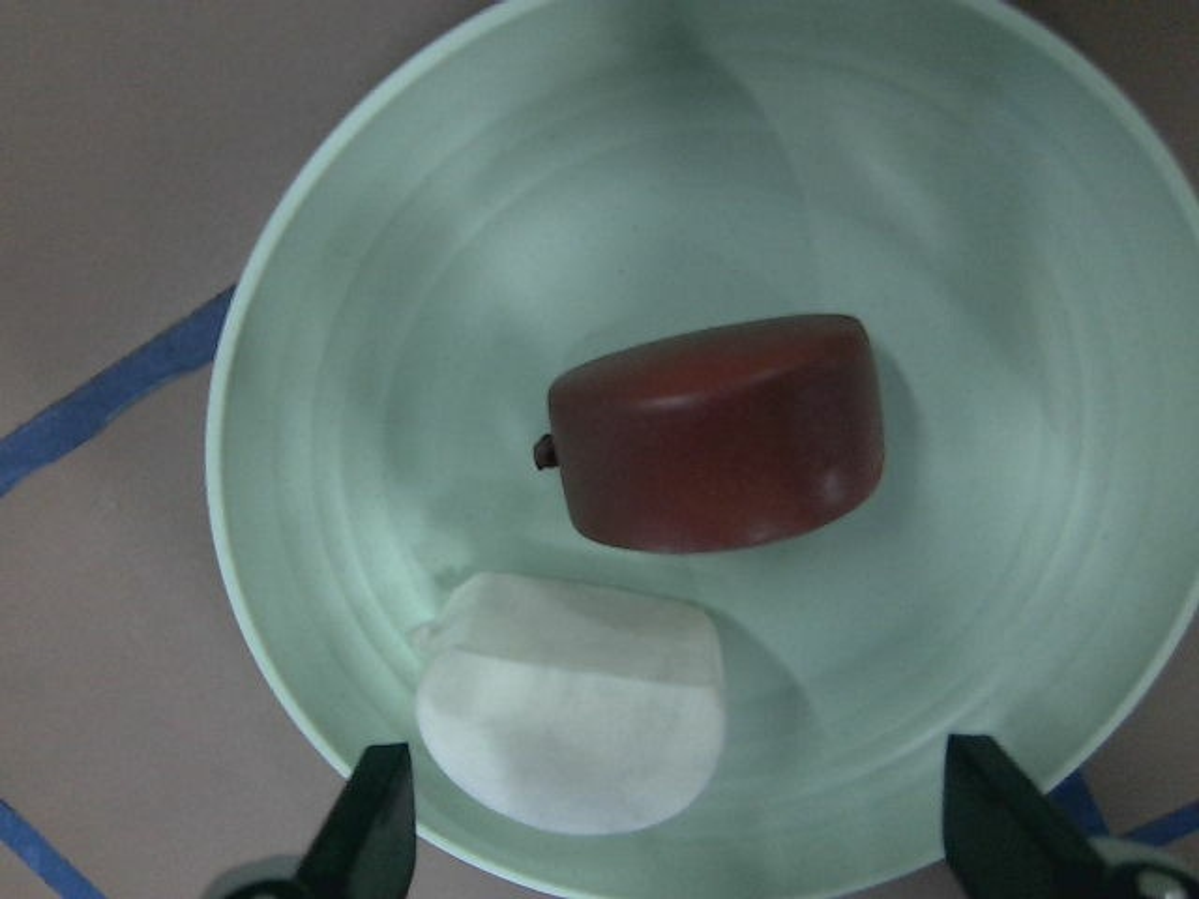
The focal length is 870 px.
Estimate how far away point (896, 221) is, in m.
0.17
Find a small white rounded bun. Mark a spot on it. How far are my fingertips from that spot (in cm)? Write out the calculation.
Where the fingertips would meet: at (671, 763), depth: about 16.0 cm
Small white rounded bun: at (572, 705), depth: about 16.9 cm
Ahead = object depth - fingertip depth = 16.9 - 16.0 = 0.9 cm
Right of the fingertips: about -1.9 cm
Down from the fingertips: about -0.8 cm
Straight-line distance = sqrt(ahead^2 + right^2 + down^2) = sqrt(0.9^2 + (-1.9)^2 + (-0.8)^2) = 2.2 cm
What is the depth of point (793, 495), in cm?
14.9
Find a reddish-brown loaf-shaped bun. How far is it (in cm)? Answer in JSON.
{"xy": [720, 431], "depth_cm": 14.5}
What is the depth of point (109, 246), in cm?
17.4
